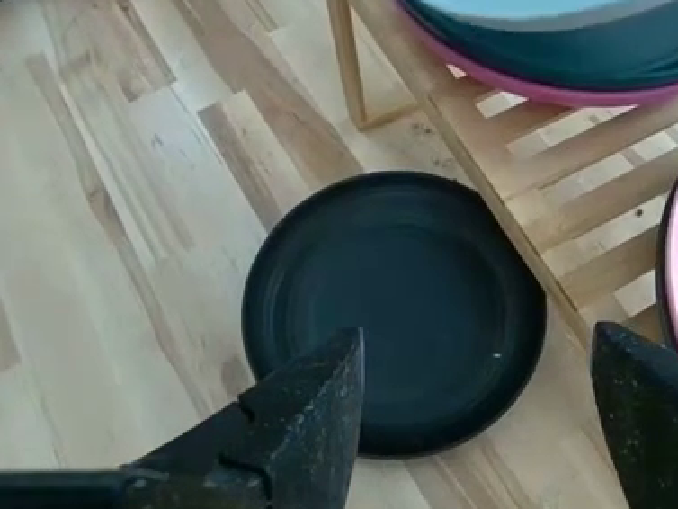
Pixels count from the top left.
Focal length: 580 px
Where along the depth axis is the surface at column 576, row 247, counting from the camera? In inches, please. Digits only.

8.9

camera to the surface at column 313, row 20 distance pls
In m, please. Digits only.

0.542

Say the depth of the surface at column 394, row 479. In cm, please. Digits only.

35.7

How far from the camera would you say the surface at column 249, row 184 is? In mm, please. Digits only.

469

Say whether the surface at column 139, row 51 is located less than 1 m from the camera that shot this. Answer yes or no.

yes

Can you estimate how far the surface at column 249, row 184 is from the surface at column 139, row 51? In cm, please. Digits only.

18.5

